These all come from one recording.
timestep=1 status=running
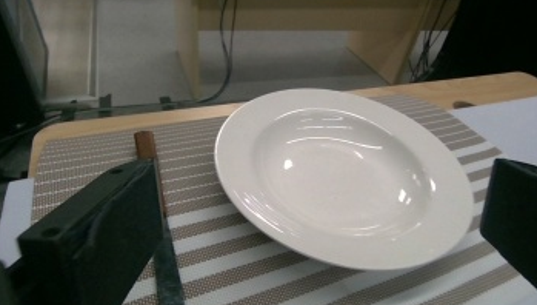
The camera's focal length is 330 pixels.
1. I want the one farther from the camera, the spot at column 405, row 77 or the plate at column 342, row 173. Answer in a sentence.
Ranking the spot at column 405, row 77 and the plate at column 342, row 173 by depth, the farther comes out as the spot at column 405, row 77.
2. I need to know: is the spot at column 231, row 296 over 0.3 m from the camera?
Nope.
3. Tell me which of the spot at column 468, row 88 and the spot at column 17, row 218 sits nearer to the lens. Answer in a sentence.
Comparing how far the spot at column 468, row 88 and the spot at column 17, row 218 are from the camera, the nearer is the spot at column 17, row 218.
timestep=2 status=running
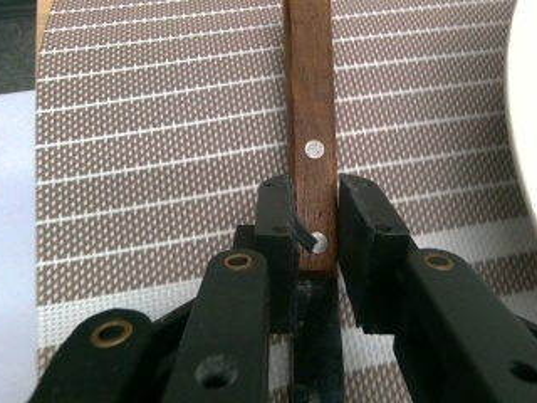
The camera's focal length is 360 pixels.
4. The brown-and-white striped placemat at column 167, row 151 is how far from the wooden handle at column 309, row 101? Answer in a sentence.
In the real scene, the wooden handle at column 309, row 101 and the brown-and-white striped placemat at column 167, row 151 are separated by 0.052 m, point to point.
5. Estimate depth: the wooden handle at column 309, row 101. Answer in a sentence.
The distance from the camera to the wooden handle at column 309, row 101 is 0.104 m.
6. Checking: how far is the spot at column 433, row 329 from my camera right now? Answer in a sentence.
Seen from the camera, the spot at column 433, row 329 lies at a depth of 0.060 m.
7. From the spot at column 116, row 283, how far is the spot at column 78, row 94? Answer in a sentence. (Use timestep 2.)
From the spot at column 116, row 283 to the spot at column 78, row 94 it is 0.069 m.
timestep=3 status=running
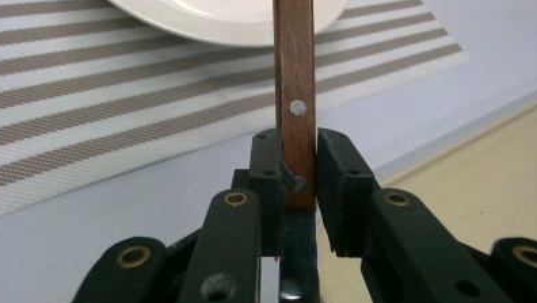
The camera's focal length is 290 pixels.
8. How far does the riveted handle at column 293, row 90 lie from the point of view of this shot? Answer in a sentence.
The depth of the riveted handle at column 293, row 90 is 0.103 m.
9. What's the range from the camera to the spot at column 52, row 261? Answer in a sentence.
The range from the camera to the spot at column 52, row 261 is 0.137 m.
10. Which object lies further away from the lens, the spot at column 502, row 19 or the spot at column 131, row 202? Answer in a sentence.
Of the spot at column 502, row 19 and the spot at column 131, row 202, the one sitting further away is the spot at column 502, row 19.
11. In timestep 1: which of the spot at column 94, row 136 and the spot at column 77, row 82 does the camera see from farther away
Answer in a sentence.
Comparing the spot at column 77, row 82 and the spot at column 94, row 136, the more distant object is the spot at column 77, row 82.
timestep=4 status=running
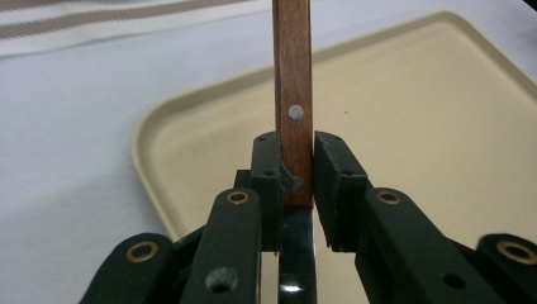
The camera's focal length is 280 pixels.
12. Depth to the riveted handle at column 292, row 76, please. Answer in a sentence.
The riveted handle at column 292, row 76 has a depth from the camera of 0.103 m.
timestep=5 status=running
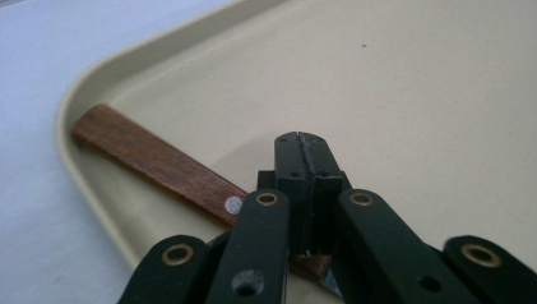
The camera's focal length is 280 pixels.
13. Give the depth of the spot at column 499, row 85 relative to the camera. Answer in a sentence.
From where the picture was taken, the spot at column 499, row 85 is about 0.155 m away.
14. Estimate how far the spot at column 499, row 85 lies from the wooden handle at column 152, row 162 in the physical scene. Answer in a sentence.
The estimated distance from the spot at column 499, row 85 to the wooden handle at column 152, row 162 is 0.185 m.
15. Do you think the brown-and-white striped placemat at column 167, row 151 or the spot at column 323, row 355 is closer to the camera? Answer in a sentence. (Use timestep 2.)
The nearer to the camera, of the brown-and-white striped placemat at column 167, row 151 and the spot at column 323, row 355, is the spot at column 323, row 355.
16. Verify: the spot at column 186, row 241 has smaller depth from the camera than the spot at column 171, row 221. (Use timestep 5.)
Yep.
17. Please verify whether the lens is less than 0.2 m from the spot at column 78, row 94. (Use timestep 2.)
Yep.
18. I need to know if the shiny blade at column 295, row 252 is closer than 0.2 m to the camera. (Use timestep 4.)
Yep.
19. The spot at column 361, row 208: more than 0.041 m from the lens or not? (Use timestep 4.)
Yep.
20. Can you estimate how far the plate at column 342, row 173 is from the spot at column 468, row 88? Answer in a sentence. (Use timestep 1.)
The segment joining the spot at column 468, row 88 and the plate at column 342, row 173 has a length of 0.383 m.
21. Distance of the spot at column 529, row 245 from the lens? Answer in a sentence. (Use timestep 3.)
The distance between the lens and the spot at column 529, row 245 is 0.060 m.
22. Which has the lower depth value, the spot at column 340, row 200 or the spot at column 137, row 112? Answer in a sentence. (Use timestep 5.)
Of the spot at column 340, row 200 and the spot at column 137, row 112, the camera is closer to the spot at column 340, row 200.
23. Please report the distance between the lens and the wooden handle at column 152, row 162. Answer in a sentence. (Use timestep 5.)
From the look of it, the wooden handle at column 152, row 162 is 0.096 m from the camera.
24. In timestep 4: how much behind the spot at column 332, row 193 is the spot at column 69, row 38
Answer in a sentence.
The difference in camera distance, the spot at column 69, row 38 minus the spot at column 332, row 193, is 0.088 m.
